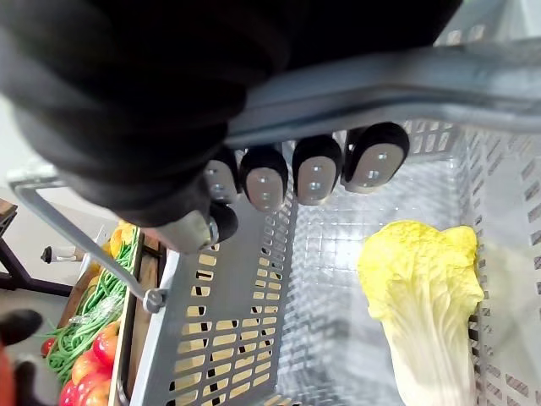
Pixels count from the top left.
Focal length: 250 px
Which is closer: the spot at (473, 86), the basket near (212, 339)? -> Between the basket near (212, 339) and the spot at (473, 86), the nearer to the camera turns out to be the spot at (473, 86).
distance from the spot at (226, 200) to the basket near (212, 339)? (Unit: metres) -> The estimated distance from the basket near (212, 339) to the spot at (226, 200) is 0.164 meters.
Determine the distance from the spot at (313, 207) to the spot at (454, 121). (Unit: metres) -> Going straight from the spot at (313, 207) to the spot at (454, 121) covers 0.292 meters.
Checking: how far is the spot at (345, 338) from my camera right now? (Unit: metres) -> The depth at the spot at (345, 338) is 0.283 meters.
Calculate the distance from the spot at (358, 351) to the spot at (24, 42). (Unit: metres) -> The vector from the spot at (358, 351) to the spot at (24, 42) has a length of 0.322 meters.
